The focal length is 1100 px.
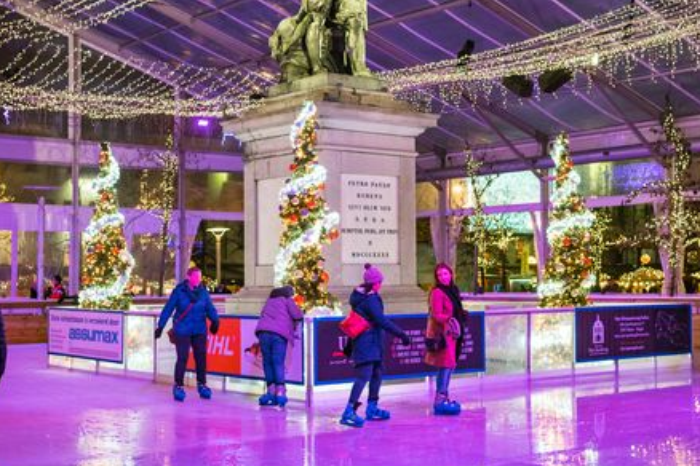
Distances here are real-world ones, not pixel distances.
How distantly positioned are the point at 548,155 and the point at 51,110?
15672 millimetres

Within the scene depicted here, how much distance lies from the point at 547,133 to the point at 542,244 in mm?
3631

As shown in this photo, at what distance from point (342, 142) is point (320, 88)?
2.51 ft

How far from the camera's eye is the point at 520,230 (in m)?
36.5

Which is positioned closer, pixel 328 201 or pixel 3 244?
pixel 328 201

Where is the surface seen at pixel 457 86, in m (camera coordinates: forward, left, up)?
(30.32, -2.98, 4.03)

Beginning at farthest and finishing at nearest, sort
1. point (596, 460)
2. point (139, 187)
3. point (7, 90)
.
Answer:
1. point (139, 187)
2. point (7, 90)
3. point (596, 460)

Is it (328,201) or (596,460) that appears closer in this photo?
(596,460)

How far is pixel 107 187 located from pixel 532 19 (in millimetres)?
10776

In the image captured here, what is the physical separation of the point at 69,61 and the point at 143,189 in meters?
4.76

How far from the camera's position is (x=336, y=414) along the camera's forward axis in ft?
36.9

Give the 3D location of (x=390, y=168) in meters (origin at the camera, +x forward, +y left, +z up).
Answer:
(13.86, -0.51, 0.81)

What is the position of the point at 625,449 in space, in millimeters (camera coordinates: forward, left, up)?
(8678, -2190, -1721)

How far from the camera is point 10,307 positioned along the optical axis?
2572 cm

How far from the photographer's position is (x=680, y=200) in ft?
92.2

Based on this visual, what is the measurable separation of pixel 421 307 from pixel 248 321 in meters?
2.33

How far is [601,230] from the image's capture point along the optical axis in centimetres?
3249

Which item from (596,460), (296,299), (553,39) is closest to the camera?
(596,460)

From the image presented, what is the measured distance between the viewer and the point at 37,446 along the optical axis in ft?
30.7

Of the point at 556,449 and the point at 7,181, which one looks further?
the point at 7,181

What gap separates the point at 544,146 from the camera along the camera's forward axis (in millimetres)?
33433

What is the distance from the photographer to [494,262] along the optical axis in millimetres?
37008

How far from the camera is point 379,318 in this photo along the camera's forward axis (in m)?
10.2
